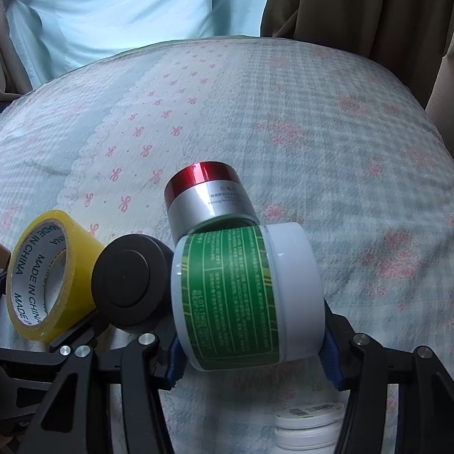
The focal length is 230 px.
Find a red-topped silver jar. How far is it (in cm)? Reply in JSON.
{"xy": [205, 196], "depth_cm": 11.8}
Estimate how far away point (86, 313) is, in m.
0.109
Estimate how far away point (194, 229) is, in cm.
11.3
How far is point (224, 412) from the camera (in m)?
0.107
